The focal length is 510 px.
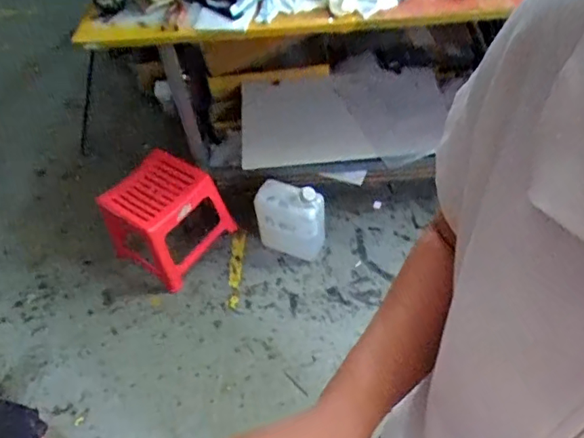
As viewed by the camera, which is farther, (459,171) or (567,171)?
(459,171)

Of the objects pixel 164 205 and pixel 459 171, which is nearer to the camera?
pixel 459 171

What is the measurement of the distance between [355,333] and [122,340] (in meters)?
0.66

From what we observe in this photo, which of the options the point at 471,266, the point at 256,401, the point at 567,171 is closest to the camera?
the point at 567,171

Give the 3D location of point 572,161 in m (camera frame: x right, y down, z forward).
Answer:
(0.128, -0.027, 0.232)

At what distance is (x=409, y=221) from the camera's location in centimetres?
156.1

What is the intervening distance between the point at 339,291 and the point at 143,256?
569 mm

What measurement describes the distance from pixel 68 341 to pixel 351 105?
1091mm

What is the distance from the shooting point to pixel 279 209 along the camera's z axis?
1378mm

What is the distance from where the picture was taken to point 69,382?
1.35 m

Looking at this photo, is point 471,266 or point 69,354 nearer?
point 471,266

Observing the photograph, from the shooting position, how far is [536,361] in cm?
25.4

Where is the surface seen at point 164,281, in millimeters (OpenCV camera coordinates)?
(-372, 184, 1483)

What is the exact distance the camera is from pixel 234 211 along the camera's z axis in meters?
1.51

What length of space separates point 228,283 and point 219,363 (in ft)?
0.79

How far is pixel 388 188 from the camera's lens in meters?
1.59

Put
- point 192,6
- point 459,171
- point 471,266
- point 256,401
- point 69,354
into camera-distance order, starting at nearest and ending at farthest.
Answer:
point 471,266
point 459,171
point 192,6
point 256,401
point 69,354

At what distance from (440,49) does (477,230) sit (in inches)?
54.47

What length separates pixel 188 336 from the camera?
1.42m

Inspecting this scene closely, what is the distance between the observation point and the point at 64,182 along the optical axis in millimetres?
1530

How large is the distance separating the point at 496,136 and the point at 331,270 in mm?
1228

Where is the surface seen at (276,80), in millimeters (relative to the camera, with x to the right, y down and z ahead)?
(-43, -387, 1412)

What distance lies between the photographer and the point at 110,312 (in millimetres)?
1486
